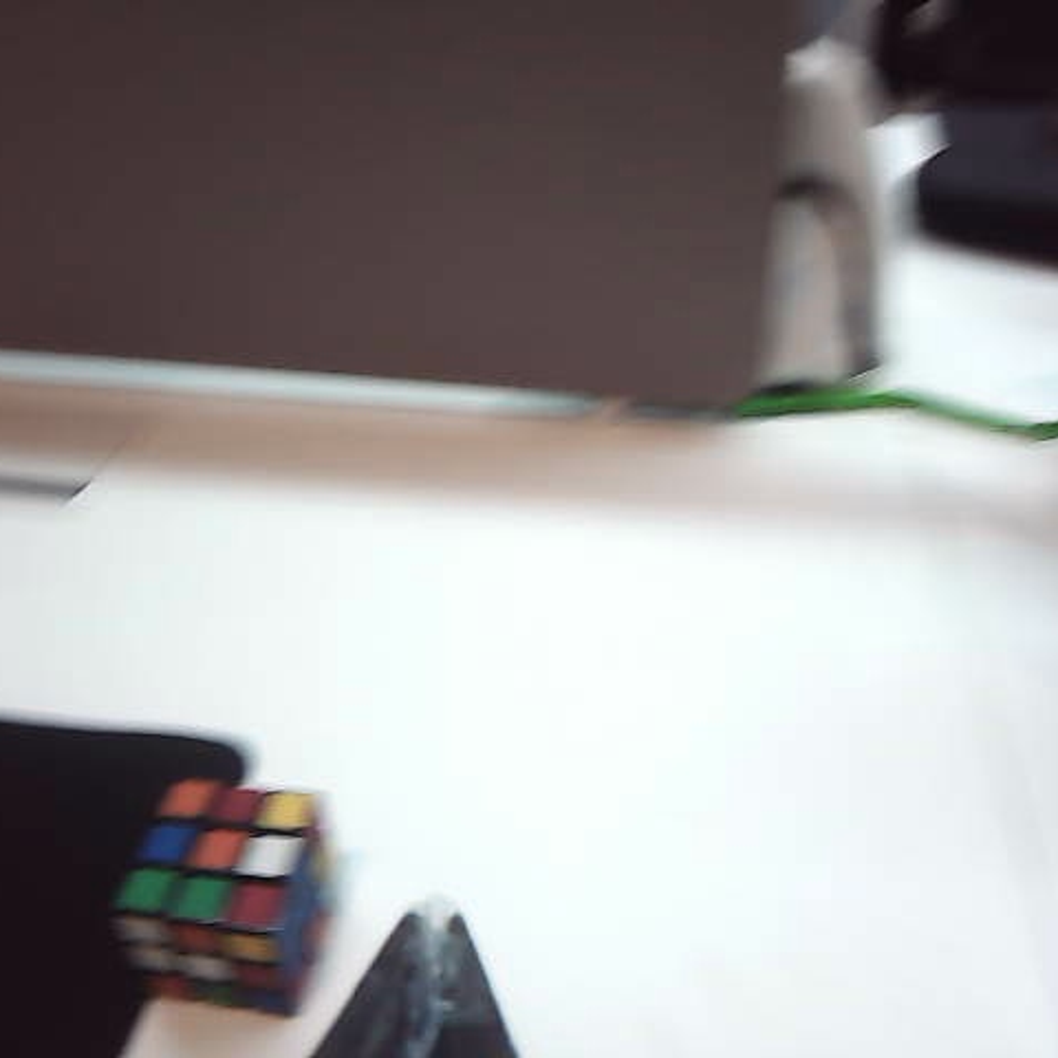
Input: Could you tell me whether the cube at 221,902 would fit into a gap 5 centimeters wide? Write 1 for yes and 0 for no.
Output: 0
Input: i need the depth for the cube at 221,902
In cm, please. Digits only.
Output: 34.4
